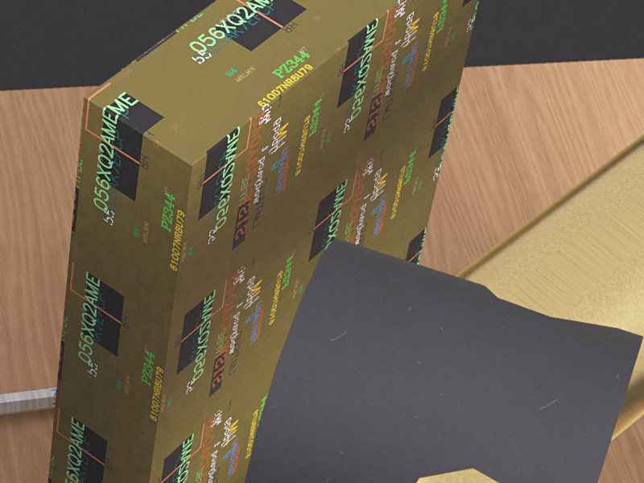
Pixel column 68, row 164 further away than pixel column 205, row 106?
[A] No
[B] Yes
B
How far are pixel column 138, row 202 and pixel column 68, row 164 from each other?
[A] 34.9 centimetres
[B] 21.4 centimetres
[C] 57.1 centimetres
A
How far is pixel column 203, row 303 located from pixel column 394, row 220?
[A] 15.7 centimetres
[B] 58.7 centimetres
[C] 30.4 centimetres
A
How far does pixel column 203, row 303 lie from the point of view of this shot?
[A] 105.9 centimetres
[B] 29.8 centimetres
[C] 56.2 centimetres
A
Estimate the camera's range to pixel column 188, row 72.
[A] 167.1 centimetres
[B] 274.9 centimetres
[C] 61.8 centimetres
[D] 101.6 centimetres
D
